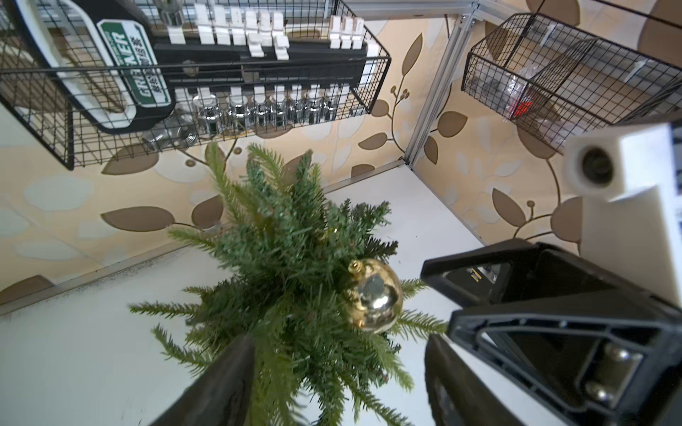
the small gold ornament along-axis offset from the gripper tips: 3.1 inches
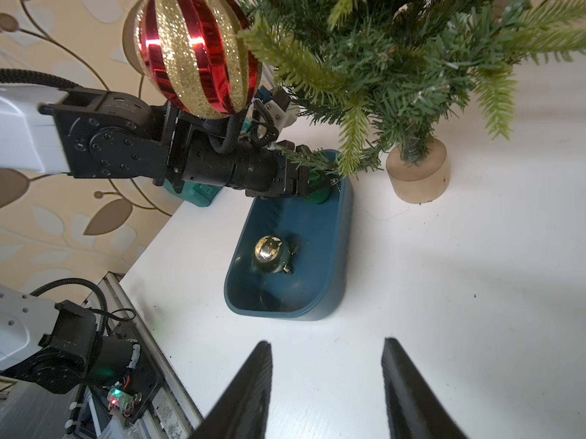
the red ornament along-axis offset from the gripper tips: 4.4 inches
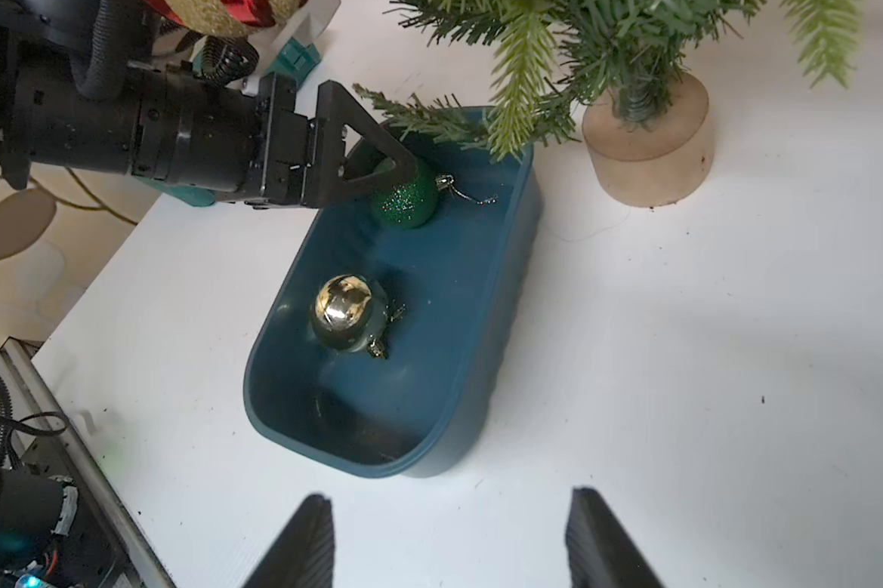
the dark blue tray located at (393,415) along-axis offset from the gripper tips: 7.9 inches
